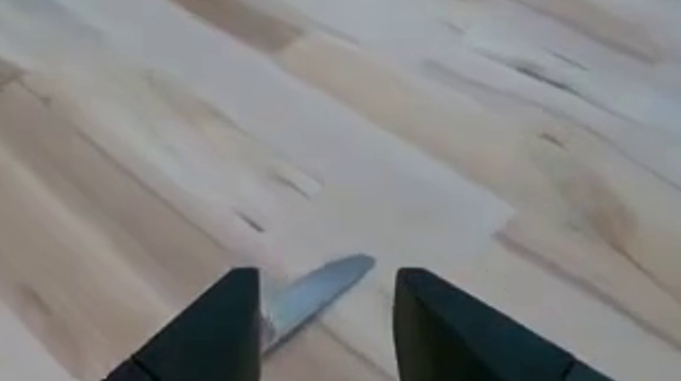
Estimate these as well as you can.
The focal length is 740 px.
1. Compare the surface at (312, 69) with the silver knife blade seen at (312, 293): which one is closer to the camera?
The silver knife blade seen at (312, 293) is the nearer one.
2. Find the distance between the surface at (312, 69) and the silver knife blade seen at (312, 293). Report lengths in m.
Looks like 0.136 metres.
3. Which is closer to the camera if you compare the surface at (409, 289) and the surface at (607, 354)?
The surface at (409, 289) is nearer the lens.
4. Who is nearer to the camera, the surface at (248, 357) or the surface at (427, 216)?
It looks like the surface at (248, 357) is nearer.
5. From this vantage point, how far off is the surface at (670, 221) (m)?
I'd say 0.314 metres.
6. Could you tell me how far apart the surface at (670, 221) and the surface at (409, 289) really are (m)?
Approximately 0.248 metres.
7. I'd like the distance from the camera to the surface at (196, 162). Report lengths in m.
I'd estimate 0.329 metres.
